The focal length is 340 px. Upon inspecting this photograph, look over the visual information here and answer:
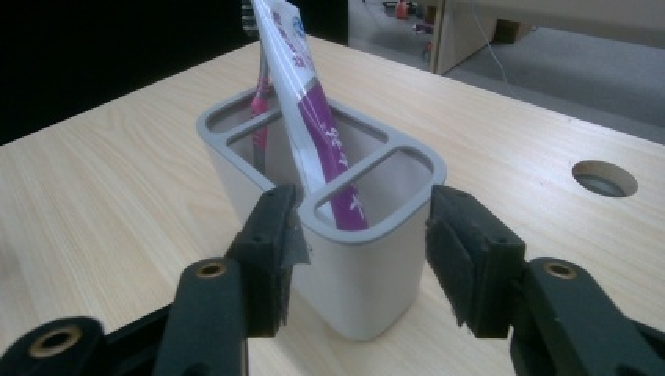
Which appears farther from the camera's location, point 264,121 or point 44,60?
point 44,60

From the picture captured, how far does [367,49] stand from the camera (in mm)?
2025

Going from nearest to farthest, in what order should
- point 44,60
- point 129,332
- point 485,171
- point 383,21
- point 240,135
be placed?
point 129,332, point 240,135, point 485,171, point 44,60, point 383,21

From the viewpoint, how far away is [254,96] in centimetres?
22.6

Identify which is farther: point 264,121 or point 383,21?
point 383,21

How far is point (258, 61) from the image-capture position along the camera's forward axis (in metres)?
0.532

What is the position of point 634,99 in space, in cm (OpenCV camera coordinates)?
(129.9, -38.0, 145.4)

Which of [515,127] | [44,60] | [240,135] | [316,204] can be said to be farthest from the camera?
[44,60]

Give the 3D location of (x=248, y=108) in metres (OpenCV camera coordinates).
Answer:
(-0.056, -0.053, 0.229)

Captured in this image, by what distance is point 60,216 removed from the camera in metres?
0.323

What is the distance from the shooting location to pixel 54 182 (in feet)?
1.181

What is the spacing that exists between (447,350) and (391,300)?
0.181ft

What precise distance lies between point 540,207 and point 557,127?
0.419 feet

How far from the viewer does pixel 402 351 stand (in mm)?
215

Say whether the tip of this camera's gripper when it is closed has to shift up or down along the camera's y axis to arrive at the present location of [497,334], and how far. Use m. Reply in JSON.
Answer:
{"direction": "down", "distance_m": 0.026}

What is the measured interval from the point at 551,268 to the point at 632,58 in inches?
90.20

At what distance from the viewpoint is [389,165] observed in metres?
0.193

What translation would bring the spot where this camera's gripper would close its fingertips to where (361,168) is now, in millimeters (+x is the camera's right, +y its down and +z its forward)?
(6, -16, 58)

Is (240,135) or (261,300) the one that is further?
(240,135)

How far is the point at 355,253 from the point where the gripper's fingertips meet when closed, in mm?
39

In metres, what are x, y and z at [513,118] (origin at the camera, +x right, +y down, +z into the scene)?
(0.204, -0.078, 0.380)

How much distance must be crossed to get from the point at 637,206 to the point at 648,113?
1.539 m

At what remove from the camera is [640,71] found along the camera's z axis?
1.614 meters

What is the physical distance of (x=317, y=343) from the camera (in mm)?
223

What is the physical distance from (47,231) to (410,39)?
2121 millimetres

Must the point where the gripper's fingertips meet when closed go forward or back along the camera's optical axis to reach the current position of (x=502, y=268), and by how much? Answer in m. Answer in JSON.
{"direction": "back", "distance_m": 0.042}

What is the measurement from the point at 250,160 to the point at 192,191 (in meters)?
0.150
